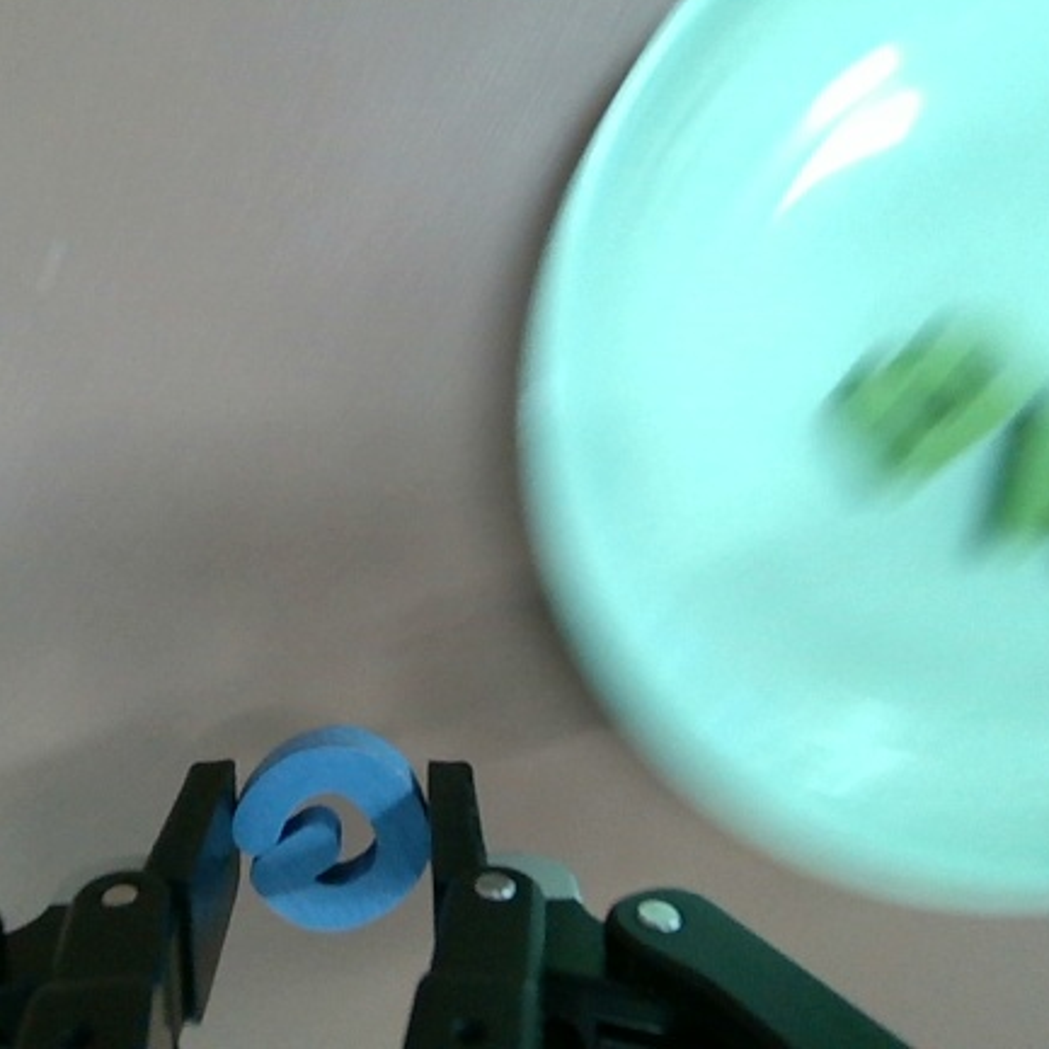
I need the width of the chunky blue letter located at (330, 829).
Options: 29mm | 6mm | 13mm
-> 29mm
